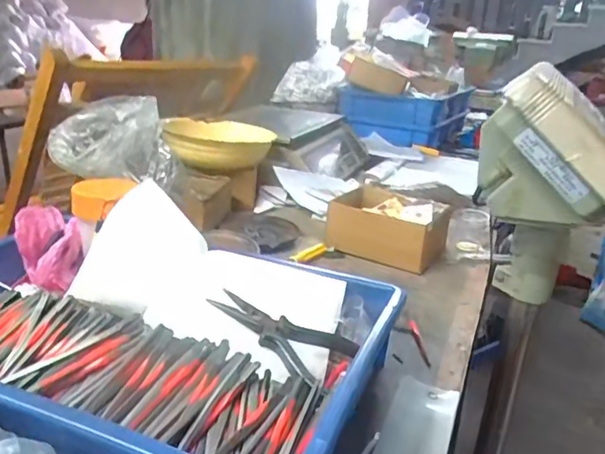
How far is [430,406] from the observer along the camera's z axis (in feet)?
1.521

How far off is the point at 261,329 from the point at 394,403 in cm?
13.4

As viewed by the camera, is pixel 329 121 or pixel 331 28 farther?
pixel 331 28

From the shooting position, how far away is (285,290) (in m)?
0.528

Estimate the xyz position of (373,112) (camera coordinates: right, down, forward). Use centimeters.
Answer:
(18.2, -29.3, 136.3)

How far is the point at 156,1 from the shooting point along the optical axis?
1.387 metres

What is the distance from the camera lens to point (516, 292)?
0.633m

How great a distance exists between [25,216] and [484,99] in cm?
156.3

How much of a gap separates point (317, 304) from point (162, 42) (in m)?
1.151

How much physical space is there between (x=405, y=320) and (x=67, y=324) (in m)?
0.358

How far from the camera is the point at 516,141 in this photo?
48.1 centimetres

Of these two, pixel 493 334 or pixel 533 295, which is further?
pixel 493 334

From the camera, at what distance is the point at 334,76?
4.570 ft

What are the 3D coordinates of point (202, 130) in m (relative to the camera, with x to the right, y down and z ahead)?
(-0.175, -0.168, 0.930)

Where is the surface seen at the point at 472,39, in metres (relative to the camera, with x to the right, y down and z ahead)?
(0.717, -0.791, 2.255)

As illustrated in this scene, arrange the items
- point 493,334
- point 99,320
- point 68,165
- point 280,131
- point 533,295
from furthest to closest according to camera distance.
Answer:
point 493,334
point 280,131
point 68,165
point 533,295
point 99,320

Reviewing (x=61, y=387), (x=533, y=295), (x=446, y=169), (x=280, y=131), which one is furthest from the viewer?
(x=280, y=131)

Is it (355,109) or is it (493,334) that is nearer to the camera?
(355,109)

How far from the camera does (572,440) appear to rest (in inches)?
53.40

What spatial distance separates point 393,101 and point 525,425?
0.893 metres

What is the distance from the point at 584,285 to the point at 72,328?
210.7 centimetres

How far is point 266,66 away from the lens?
53.15 inches

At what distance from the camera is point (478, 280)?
2.253 ft
